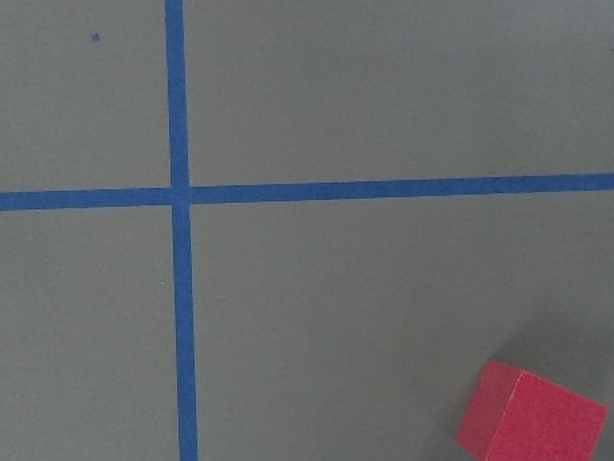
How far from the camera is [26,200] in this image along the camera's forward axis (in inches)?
14.03

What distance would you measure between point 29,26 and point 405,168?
0.753 ft

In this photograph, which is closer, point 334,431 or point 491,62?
point 334,431

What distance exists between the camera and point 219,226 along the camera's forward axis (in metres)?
0.36

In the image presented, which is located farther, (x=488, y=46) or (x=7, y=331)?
(x=488, y=46)

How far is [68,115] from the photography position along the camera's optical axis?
0.36 metres

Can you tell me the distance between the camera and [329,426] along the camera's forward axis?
355 mm

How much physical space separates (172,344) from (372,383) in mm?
116

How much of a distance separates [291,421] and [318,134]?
0.17 metres

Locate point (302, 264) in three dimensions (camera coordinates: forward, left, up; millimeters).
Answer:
(362, 3, -20)

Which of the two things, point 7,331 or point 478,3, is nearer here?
point 7,331

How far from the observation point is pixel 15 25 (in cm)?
36.4

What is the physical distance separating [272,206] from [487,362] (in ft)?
0.51

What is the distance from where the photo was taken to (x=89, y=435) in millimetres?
347

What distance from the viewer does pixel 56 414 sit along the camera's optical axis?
34.7cm

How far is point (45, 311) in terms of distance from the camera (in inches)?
13.85

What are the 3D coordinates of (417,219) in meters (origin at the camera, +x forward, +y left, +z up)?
(0.368, -0.065, 0.006)

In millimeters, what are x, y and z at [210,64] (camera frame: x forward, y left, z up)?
(369, 56, 96)

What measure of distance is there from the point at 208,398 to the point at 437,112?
0.21m

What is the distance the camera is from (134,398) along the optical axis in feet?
1.15

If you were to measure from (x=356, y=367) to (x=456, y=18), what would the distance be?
21.6 centimetres
